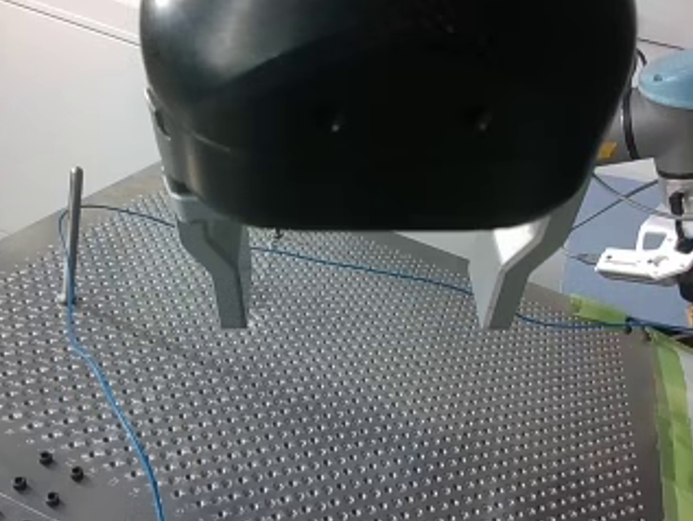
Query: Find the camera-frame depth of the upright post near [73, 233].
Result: 67.2 centimetres.
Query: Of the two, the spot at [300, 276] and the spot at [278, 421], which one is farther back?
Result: The spot at [300, 276].
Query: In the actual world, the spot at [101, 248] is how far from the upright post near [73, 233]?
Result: 15.0 centimetres.
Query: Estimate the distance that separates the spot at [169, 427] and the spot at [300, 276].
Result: 33.9 centimetres.
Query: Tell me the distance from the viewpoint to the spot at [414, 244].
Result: 107.8 centimetres.
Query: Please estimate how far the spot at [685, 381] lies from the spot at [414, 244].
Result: 42.8 centimetres.
